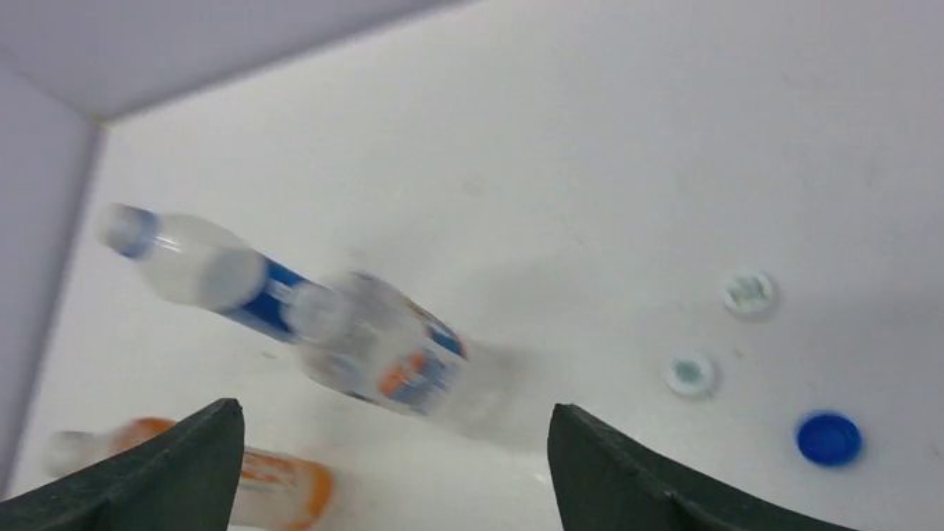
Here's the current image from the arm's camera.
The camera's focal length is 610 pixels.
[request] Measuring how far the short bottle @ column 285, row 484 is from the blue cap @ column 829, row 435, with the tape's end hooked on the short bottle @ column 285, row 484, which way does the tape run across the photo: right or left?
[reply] Right.
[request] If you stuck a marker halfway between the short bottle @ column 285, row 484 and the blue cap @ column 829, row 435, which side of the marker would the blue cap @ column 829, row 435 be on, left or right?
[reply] Right.
